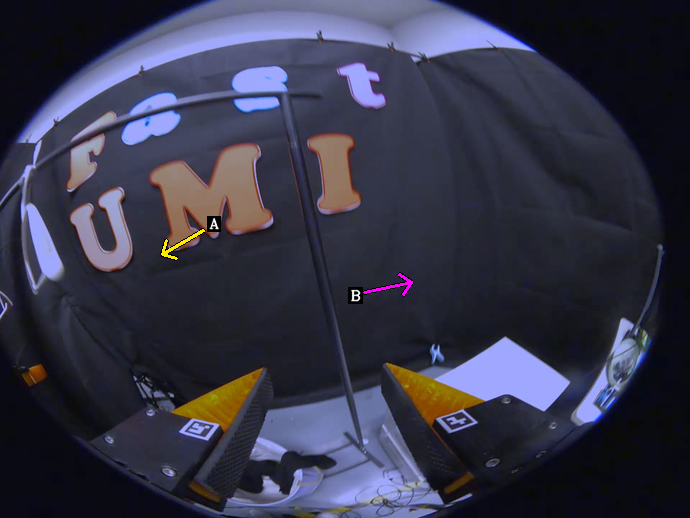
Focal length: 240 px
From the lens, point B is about 106 cm away.
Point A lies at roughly 60 cm from the camera.
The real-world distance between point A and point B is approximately 107 cm.
